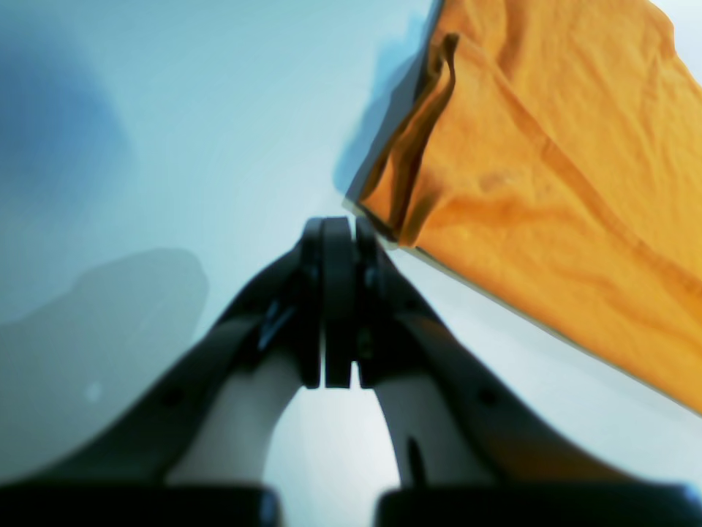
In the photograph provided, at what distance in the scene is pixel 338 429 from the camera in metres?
0.19

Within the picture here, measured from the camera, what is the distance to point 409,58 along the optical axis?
8.59 inches

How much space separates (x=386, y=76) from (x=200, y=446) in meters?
0.20

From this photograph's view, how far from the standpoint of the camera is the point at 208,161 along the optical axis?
0.17 metres

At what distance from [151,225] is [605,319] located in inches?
11.35

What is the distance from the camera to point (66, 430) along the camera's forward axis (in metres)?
0.14

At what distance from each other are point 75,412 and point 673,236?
0.41 metres

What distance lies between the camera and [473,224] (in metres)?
0.23

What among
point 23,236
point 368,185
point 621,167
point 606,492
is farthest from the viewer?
point 621,167

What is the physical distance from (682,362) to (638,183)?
155mm

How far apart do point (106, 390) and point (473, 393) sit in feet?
0.47

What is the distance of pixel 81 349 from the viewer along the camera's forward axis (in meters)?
0.15

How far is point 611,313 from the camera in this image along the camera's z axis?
0.927 ft

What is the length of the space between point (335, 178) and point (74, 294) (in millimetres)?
121

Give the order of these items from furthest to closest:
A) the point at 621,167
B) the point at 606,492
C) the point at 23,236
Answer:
the point at 621,167 → the point at 23,236 → the point at 606,492

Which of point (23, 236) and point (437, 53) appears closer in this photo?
point (23, 236)

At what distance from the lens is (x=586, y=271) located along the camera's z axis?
27.0 cm

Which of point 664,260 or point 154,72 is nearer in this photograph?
point 154,72

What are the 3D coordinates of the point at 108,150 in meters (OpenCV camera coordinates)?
(-0.096, -0.045, 0.153)

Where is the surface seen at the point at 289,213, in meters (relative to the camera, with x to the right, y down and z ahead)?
(-0.029, -0.023, 0.184)

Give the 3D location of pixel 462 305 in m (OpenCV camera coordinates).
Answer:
(0.065, 0.025, 0.234)

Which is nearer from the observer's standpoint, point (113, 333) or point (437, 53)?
point (113, 333)

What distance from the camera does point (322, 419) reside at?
0.610 ft
